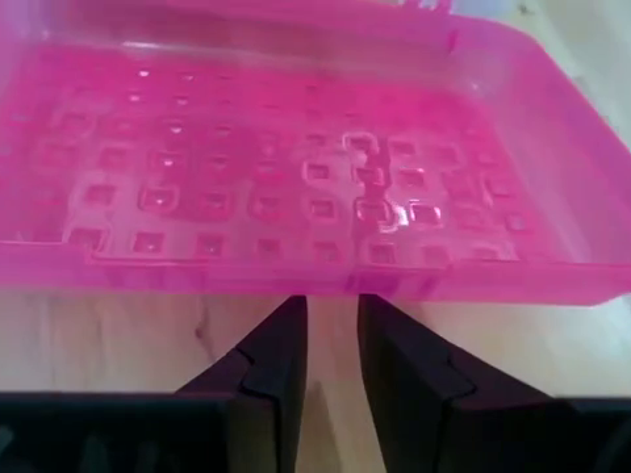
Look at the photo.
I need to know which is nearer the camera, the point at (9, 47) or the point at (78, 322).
The point at (78, 322).
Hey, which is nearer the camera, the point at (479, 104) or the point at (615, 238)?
The point at (615, 238).
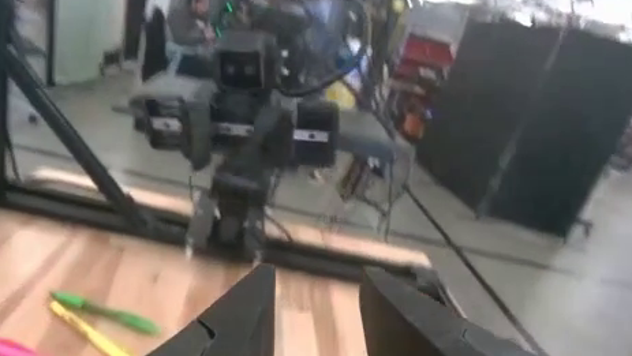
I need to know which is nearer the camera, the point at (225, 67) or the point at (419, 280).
The point at (225, 67).
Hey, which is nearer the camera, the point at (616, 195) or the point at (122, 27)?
The point at (122, 27).
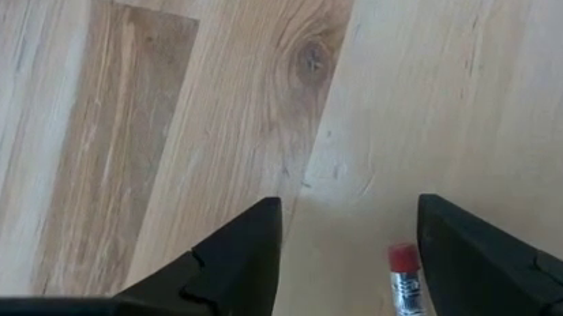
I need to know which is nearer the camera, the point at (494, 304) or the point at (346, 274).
The point at (494, 304).
